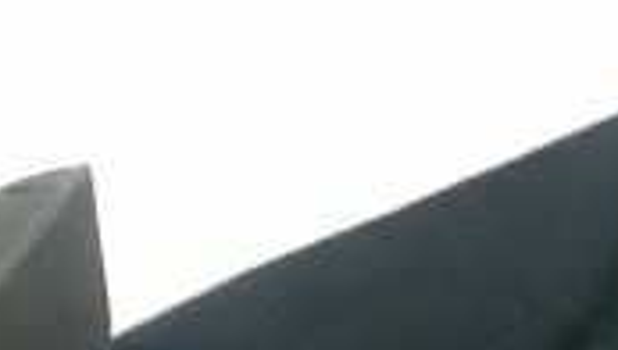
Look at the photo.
### distance from camera to the spot at pixel <387, 208>?
approx. 8.4 in

### What's the distance between the spot at pixel <416, 133> and the spot at pixel <362, 291>?
approx. 2.6 in

### distance from camera to the spot at pixel <366, 226>?
approx. 8.1 in

### Estimate depth: the spot at pixel <526, 291>.
approx. 7.8 in

### Tell me the distance between the spot at pixel <366, 226> and the spot at pixel <341, 180>.
approx. 0.8 in

